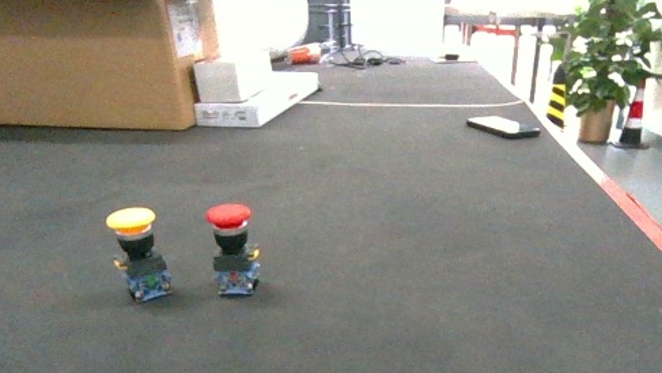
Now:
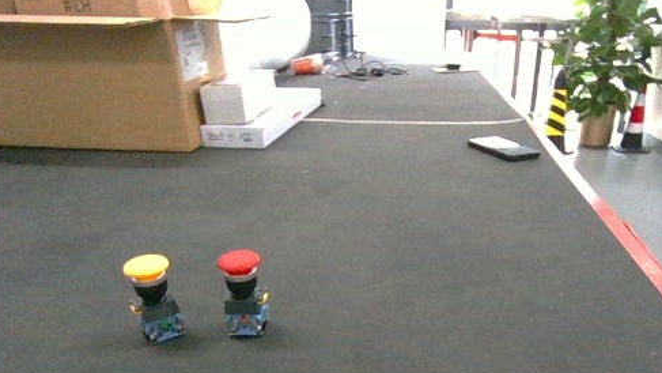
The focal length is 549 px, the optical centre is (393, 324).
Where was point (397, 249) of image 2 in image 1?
[394, 217]
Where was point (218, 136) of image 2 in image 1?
[212, 115]
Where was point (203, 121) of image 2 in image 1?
[197, 99]
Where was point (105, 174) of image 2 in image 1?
[96, 150]
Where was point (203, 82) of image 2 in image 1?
[196, 60]
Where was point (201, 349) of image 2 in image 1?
[189, 306]
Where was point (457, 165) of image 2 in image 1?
[456, 142]
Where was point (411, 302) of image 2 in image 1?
[408, 265]
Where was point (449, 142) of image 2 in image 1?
[447, 122]
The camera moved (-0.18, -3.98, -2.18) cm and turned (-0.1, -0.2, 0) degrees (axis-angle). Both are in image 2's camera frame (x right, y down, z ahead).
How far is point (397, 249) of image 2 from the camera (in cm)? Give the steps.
Same point in image 1: (394, 217)
Lens distortion: small
Without the rotation = (394, 217) rotated by (0.1, 0.2, 0) degrees = (396, 216)
Parallax in y = 216 − 249 = -33 px
Pixels from centre = 216 − 324 = -108 px
Depth = (focal length × move down − pixels from centre × move ahead) ÷ parallax = (549 × (-3.98) − (-108) × (-2.18)) ÷ (-33) = (-2185.02 − 235.44) ÷ (-33) = -2420.46 ÷ (-33) = 73.3 cm
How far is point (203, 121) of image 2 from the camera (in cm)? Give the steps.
Same point in image 1: (197, 99)
Lens distortion: small
Without the rotation = (197, 99) rotated by (0.1, 0.2, 0) degrees = (199, 98)
Parallax in y = 98 − 121 = -23 px
Pixels from centre = 98 − 324 = -226 px
Depth = (focal length × move down − pixels from centre × move ahead) ÷ parallax = (549 × (-3.98) − (-226) × (-2.18)) ÷ (-23) = (-2185.02 − 492.68) ÷ (-23) = -2677.7 ÷ (-23) = 116.4 cm
